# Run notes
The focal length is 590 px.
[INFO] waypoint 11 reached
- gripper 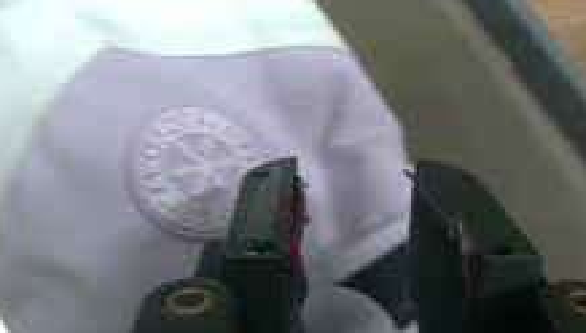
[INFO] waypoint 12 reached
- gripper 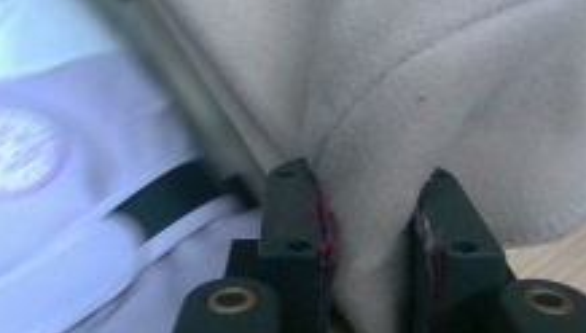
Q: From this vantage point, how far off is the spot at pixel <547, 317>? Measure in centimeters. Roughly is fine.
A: 7cm
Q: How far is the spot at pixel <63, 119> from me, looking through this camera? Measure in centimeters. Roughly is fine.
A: 18cm
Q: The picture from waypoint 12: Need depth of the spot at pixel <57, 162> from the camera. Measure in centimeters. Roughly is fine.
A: 18cm
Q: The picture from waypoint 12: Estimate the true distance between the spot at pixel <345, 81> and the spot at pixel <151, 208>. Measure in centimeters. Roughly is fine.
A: 9cm
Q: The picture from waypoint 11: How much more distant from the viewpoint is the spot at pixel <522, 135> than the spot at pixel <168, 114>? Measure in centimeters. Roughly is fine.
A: 3cm
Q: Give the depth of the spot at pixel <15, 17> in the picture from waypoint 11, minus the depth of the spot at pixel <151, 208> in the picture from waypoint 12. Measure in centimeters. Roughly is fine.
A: -6cm
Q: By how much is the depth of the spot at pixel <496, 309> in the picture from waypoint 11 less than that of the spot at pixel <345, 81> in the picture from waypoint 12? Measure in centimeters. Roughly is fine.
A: 2cm
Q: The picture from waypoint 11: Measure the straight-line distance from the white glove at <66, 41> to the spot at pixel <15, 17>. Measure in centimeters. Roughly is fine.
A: 1cm
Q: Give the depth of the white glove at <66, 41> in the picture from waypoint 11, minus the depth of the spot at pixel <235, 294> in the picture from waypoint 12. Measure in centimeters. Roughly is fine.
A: 4cm
